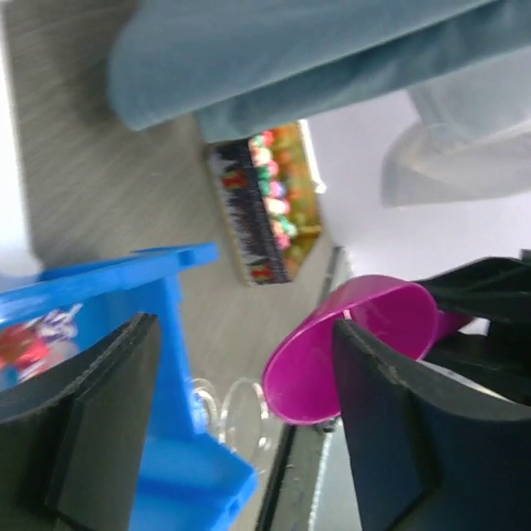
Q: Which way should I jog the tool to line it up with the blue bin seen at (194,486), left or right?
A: left
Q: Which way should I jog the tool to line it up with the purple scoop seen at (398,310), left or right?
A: right
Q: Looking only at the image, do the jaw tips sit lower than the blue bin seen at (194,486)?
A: no
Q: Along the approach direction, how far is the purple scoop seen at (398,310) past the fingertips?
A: roughly 0.047 metres
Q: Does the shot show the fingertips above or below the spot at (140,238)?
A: below
